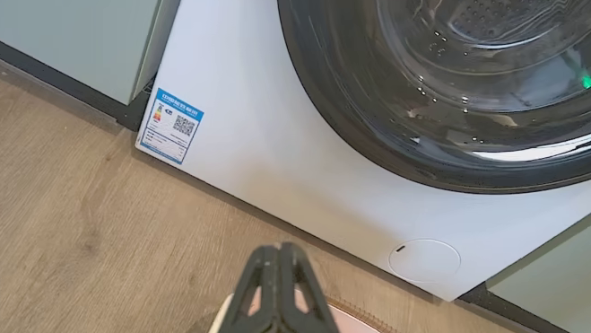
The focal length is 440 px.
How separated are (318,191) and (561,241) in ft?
1.250

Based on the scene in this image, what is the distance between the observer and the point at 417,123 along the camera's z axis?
1.745 ft

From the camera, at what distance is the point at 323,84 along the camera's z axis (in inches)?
20.11

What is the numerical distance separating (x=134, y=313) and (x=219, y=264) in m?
0.144

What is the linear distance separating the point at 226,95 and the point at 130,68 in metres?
0.136

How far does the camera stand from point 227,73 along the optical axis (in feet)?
1.833

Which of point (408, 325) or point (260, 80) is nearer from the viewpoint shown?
point (260, 80)

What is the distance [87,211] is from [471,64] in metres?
0.521

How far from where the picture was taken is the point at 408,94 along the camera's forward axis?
1.716 feet

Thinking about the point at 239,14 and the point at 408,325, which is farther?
the point at 408,325

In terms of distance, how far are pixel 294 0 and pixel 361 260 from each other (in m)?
0.480

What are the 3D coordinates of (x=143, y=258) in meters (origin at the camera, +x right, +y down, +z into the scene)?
(-0.204, 0.123, 0.580)

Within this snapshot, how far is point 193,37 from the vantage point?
1.758 feet

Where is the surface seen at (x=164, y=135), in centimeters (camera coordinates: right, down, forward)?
(-19.1, -4.5, 64.2)

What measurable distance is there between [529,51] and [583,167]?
149mm

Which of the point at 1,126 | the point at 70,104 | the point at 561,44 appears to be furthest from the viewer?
the point at 70,104

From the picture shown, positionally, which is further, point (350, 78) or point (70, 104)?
point (70, 104)

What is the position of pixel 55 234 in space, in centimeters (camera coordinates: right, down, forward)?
(-30.5, 8.6, 54.6)

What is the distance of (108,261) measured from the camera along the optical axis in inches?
21.76

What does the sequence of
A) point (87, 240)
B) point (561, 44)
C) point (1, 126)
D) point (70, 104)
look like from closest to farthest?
point (561, 44), point (87, 240), point (1, 126), point (70, 104)

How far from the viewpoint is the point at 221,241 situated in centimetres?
65.8

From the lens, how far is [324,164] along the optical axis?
2.046 feet

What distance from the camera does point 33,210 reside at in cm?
55.5
